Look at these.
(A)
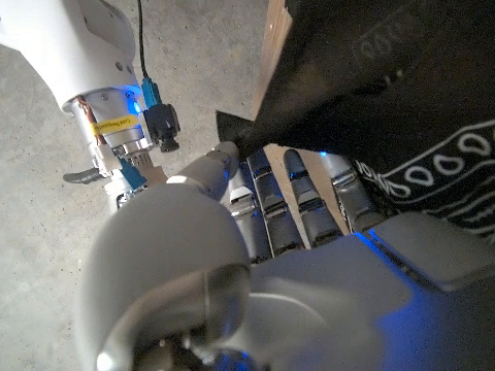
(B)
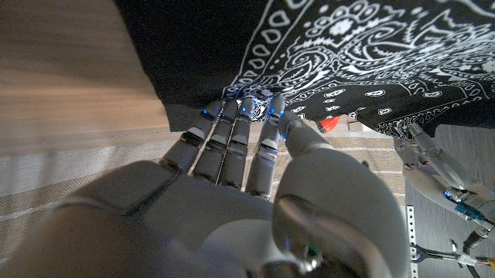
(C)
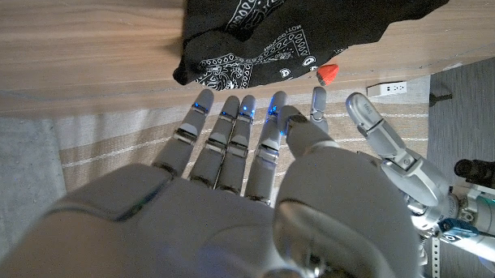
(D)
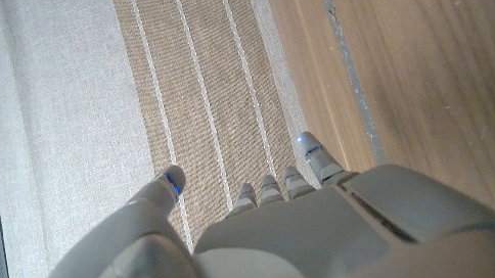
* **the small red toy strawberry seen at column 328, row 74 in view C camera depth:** 428 millimeters
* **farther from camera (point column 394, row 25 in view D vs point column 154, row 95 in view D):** point column 154, row 95 in view D
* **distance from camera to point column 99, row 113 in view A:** 199 millimeters
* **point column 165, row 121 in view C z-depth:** 728 millimeters
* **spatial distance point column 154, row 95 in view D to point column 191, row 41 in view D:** 154 millimeters
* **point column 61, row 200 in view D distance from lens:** 535 millimeters
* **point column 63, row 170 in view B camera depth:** 535 millimeters
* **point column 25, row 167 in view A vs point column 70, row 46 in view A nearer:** point column 70, row 46 in view A
